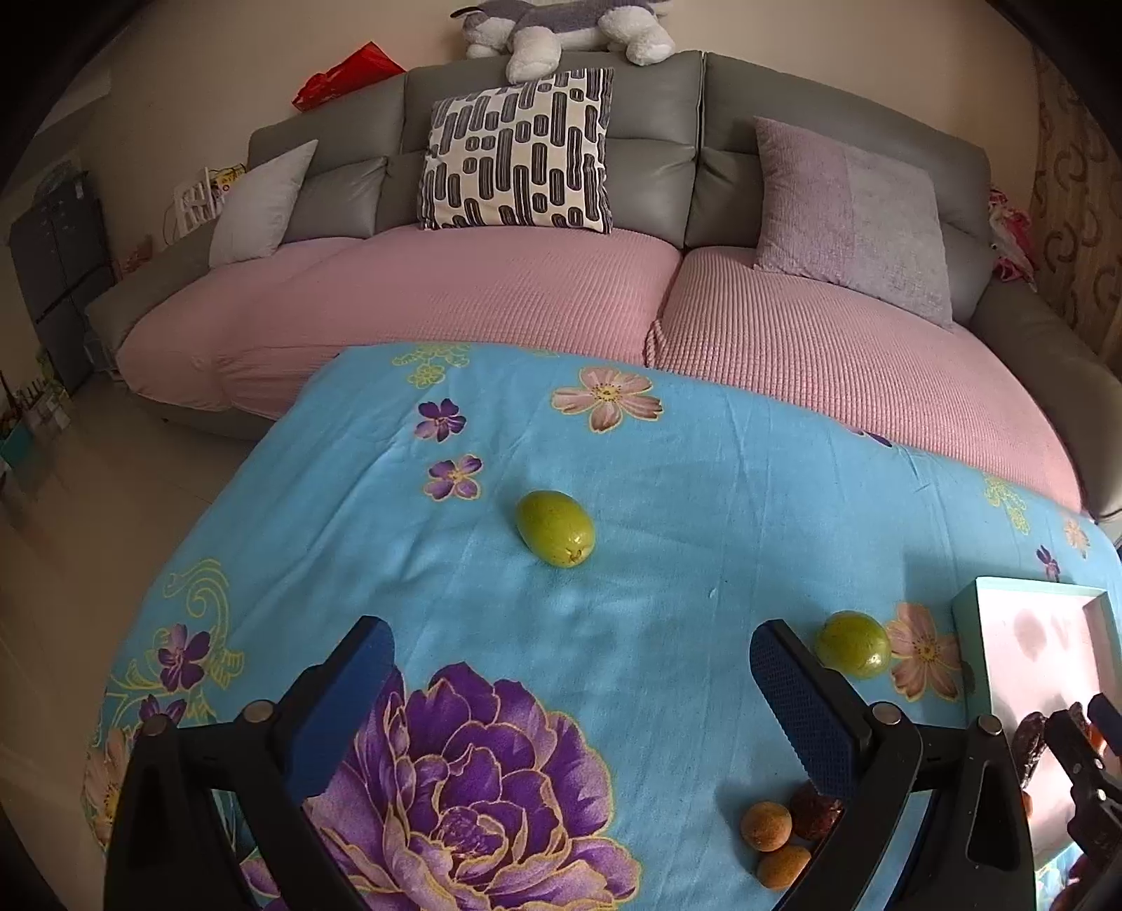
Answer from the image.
Q: Where along the depth axis is the blue flowered cloth, counting from the camera?
(1) 70 mm
(2) 113 mm
(3) 184 mm
(4) 300 mm
A: 3
Q: What's the 3D distance the blue flowered cloth at (570, 738) to the small green fruit at (555, 526)?
(1) 230 mm
(2) 57 mm
(3) 115 mm
A: 3
Q: Looking at the small green fruit at (555, 526), how wide is it?
(1) 101 mm
(2) 51 mm
A: 2
Q: Depth estimate for the small green fruit at (555, 526), please.
(1) 240 mm
(2) 374 mm
A: 1
